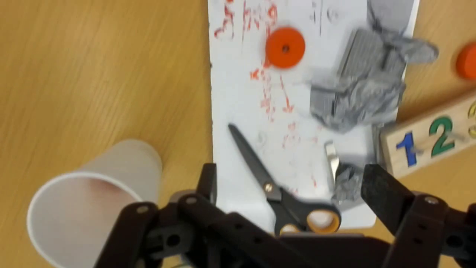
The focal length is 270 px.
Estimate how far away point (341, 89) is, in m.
0.27
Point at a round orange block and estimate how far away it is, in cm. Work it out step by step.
Pixel: (285, 42)
Edge pixels: (285, 27), (285, 68)
Size in pixels = 68 - 27 = 41 px
Physical size ~ 3.6 cm
Depth = focal length * physical size / size in pixels = 270 * 3.6 / 41 = 23.7 cm
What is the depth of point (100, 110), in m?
0.28
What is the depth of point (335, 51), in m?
0.27
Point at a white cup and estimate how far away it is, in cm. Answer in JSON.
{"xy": [78, 203], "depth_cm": 23.8}
